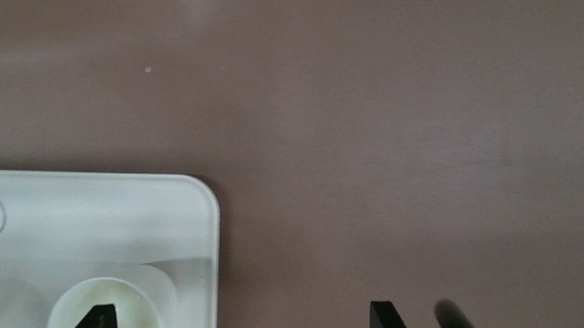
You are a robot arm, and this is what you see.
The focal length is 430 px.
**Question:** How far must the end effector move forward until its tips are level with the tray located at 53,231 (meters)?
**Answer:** 0.196

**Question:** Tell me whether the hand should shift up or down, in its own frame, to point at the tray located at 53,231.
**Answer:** down

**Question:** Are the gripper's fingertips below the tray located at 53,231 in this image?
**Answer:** yes

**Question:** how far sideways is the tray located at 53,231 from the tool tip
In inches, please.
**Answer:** 6.8 to the left

